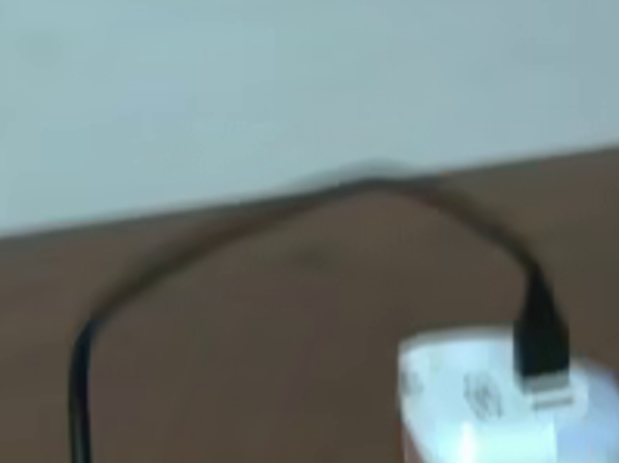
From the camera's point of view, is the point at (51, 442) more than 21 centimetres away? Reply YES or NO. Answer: YES
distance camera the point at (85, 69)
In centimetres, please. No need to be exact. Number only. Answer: 58
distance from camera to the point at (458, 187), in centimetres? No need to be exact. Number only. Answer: 59
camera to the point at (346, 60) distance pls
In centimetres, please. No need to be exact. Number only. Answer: 60
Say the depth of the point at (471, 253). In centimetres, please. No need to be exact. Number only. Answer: 52
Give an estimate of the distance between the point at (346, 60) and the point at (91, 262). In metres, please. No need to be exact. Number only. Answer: 0.19
